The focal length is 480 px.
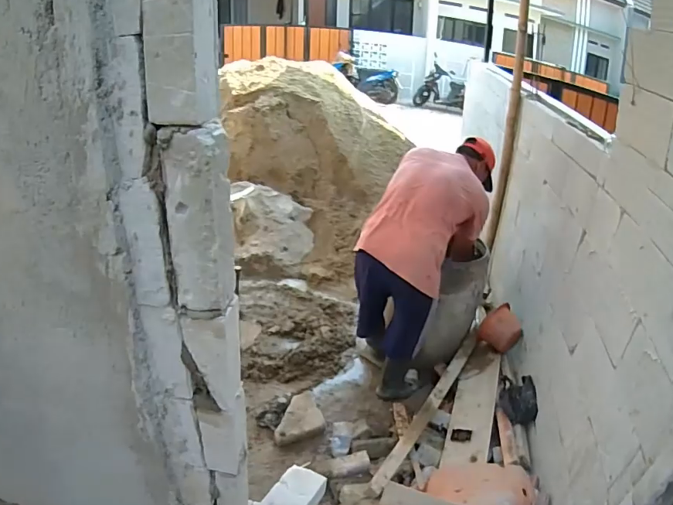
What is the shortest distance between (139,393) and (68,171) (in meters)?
0.419

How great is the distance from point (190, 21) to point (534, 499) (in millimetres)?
1672

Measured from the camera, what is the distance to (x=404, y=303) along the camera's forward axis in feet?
6.251

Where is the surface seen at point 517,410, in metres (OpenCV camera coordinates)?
(0.779, 0.624, 1.807)

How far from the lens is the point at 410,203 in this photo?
1.819m

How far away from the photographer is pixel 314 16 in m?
8.429

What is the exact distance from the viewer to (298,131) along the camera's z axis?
3.559 metres

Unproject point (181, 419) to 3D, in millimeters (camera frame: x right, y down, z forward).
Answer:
(-282, 307, 804)

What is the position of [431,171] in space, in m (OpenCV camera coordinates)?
(0.366, -0.314, 1.784)

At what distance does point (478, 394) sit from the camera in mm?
1962

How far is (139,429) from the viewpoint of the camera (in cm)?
81.4

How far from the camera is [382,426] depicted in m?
2.042

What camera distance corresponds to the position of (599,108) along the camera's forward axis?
4485 millimetres

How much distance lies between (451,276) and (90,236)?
1692 millimetres

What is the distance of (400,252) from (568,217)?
0.736m

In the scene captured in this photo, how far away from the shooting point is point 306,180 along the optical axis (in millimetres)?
3463
